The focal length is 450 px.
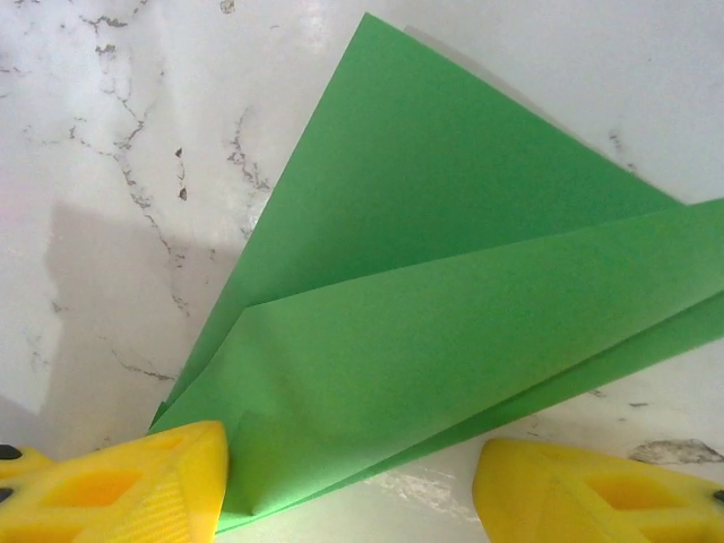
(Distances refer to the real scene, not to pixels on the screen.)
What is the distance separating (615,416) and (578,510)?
2.5cm

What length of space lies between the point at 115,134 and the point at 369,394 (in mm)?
95

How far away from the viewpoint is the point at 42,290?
134mm

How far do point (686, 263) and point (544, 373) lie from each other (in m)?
0.03

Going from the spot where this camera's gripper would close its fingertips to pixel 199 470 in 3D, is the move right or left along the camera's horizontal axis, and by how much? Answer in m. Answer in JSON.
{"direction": "left", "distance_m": 0.030}

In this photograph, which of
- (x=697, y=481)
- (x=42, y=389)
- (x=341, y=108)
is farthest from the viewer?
(x=42, y=389)

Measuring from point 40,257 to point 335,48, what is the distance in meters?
0.11

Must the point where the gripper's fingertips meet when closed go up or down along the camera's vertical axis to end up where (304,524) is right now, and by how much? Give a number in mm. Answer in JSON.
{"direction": "down", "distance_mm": 25}

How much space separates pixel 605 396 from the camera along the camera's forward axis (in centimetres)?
8.0

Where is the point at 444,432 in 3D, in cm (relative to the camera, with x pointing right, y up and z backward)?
(1.6, -3.1, -8.9)

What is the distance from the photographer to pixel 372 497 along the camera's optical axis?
100 millimetres

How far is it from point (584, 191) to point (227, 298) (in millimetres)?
78

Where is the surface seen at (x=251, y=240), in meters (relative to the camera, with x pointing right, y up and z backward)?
(-0.025, 0.008, -0.101)

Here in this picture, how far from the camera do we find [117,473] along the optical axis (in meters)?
0.07

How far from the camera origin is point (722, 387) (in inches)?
2.89

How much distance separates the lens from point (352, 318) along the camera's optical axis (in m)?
0.08

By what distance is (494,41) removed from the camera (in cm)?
8.1

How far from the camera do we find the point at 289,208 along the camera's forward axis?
9.5 centimetres

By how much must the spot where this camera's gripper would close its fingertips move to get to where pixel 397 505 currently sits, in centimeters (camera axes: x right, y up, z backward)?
(0.7, -1.5, -0.5)

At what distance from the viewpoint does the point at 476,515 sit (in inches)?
3.60

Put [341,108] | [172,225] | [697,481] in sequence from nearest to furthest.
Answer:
[697,481]
[341,108]
[172,225]

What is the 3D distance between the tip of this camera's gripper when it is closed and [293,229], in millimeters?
48

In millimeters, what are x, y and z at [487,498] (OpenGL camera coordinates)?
(25, -44, -87)

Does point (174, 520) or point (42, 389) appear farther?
point (42, 389)

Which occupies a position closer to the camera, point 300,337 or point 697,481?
point 697,481

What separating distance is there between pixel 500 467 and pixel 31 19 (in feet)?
0.54

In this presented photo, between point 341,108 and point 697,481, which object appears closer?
point 697,481
